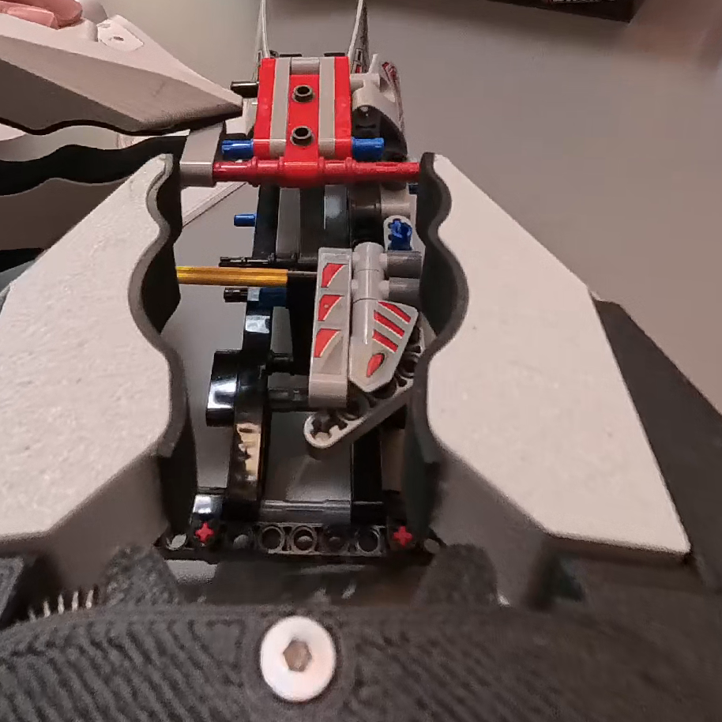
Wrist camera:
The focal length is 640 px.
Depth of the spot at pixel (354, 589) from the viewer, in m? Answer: roughly 0.187 metres
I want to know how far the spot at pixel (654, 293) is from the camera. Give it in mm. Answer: roughly 224 millimetres
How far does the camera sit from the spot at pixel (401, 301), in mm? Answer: roughly 145 millimetres
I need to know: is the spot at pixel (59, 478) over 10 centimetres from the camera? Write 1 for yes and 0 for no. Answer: 0
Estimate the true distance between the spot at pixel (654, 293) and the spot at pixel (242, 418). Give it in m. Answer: roughly 0.145 metres
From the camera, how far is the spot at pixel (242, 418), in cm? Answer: roughly 16.8 centimetres
